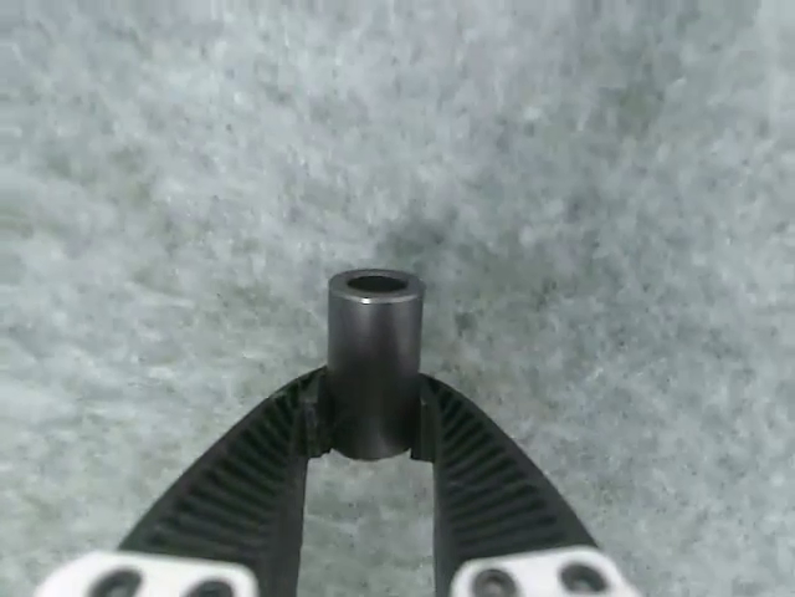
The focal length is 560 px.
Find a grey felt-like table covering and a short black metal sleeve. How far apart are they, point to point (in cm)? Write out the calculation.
Grey felt-like table covering: at (596, 149), depth ≈ 13.4 cm
Short black metal sleeve: at (375, 350), depth ≈ 11.1 cm
Offset in the image plane ≈ 6.9 cm
Depth offset = 13.4 − 11.1 = 2.3 cm
Total distance = √(offset in the image plane² + depth offset²) = √(6.9² + 2.3²) = 7.3 cm
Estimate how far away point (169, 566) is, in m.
0.073
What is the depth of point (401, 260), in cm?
13.3
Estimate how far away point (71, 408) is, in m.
0.129
